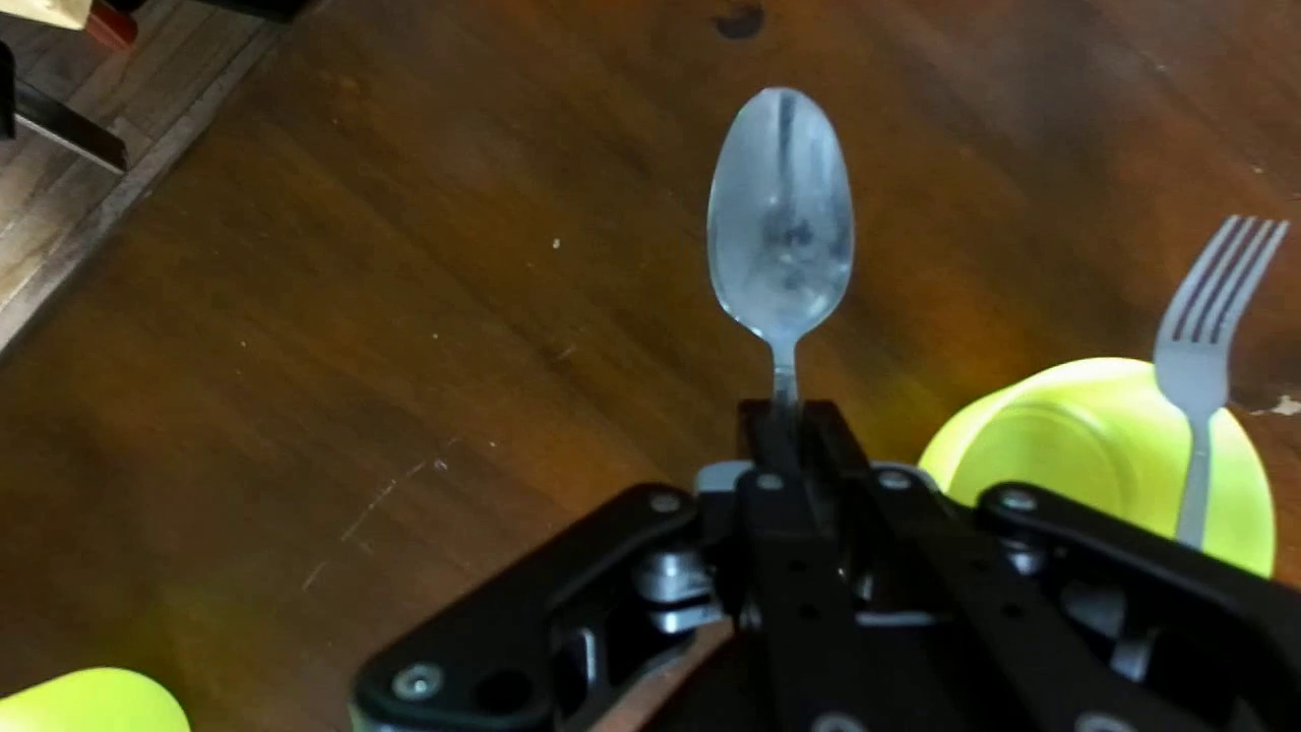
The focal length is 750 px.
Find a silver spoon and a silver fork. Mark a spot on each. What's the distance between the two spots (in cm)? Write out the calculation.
Silver spoon: pixel (781, 212), depth ≈ 16.5 cm
Silver fork: pixel (1194, 376), depth ≈ 24.4 cm
Offset in the image plane ≈ 15.3 cm
Depth offset = 24.4 - 16.5 = 7.9 cm
Total distance = √(offset in the image plane² + depth offset²) = √(15.3² + 7.9²) = 17.2 cm
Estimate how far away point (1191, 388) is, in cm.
24.4
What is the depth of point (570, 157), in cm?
27.0
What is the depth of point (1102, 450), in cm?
29.2
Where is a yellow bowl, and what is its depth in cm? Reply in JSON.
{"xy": [1098, 381], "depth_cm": 25.4}
